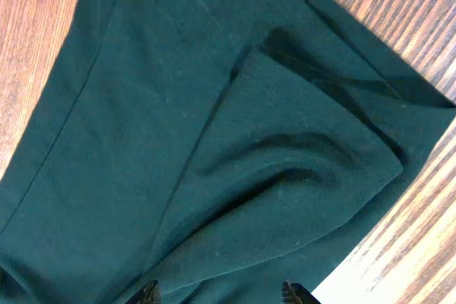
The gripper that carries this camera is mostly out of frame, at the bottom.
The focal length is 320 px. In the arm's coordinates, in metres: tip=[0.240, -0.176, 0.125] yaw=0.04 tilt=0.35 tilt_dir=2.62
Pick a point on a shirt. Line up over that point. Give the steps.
Shirt: at (161, 150)
Where the gripper would land: (289, 183)
Offset right in the picture ~ -0.098 m
Offset up in the picture ~ 0.018 m
Picture right, in the arm's axes = (cos(yaw), sin(yaw)) = (cos(0.04), sin(0.04)) = (0.999, 0.040)
Picture up, in the arm's axes = (-sin(yaw), cos(yaw)) = (-0.040, 0.999)
Move = offset right * picture right + offset up * picture up = -0.098 * (0.999, 0.040) + 0.018 * (-0.040, 0.999) = (-0.099, 0.014) m
Goal = tip + move = (0.240, -0.176) + (-0.099, 0.014) = (0.141, -0.162) m
Length of the move = sqrt((-0.099)**2 + 0.014**2) = 0.100 m
Lined up to begin with (within 0.02 m)? 0.100 >= 0.02, so no
